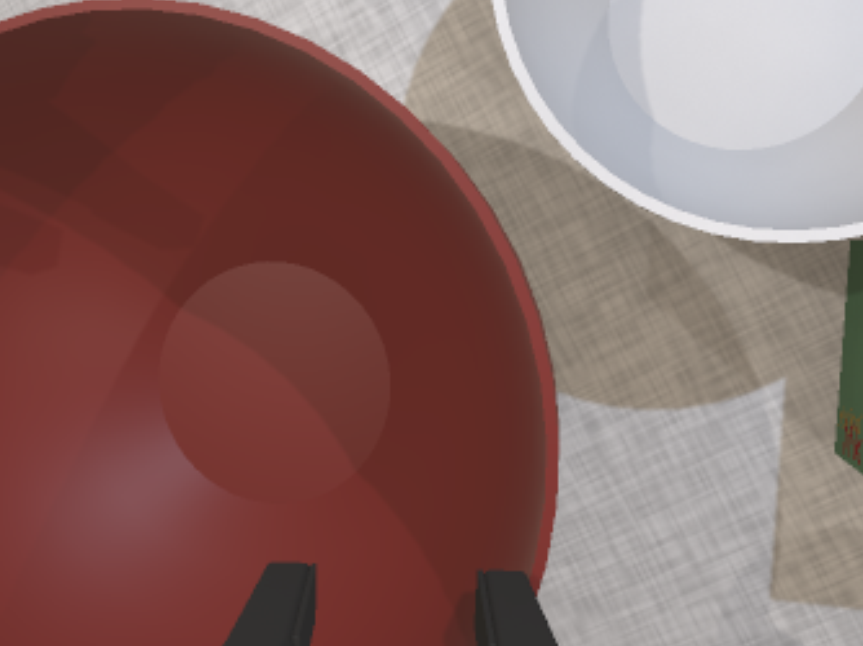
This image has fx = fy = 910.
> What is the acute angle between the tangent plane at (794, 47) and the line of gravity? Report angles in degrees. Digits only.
90
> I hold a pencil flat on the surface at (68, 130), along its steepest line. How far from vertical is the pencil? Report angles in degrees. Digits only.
24
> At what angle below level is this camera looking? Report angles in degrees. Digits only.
80
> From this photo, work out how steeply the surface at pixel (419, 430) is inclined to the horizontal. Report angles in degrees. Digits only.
38
